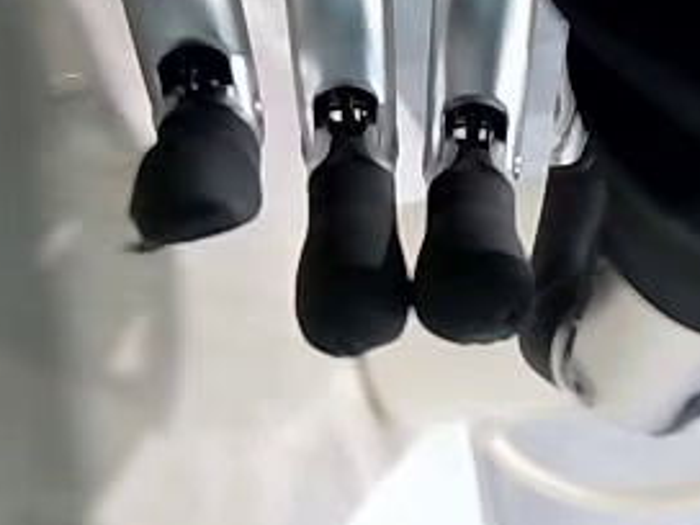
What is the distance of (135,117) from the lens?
16.2 cm

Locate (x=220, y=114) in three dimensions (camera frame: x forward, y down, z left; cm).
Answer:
(12.8, -2.3, 2.0)

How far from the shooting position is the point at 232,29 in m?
0.133

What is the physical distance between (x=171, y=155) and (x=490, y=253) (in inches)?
1.94

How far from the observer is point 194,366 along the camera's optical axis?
0.590 ft

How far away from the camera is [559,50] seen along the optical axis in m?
0.144

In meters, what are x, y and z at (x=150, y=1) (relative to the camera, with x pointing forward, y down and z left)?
(0.123, -0.040, 0.030)

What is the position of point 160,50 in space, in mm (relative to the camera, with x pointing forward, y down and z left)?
(130, -34, 30)

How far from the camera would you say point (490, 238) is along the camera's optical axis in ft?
0.395

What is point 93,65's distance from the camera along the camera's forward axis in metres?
0.160

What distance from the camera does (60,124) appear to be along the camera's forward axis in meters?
0.159

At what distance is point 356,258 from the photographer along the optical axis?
0.126m

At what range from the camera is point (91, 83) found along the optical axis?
160mm
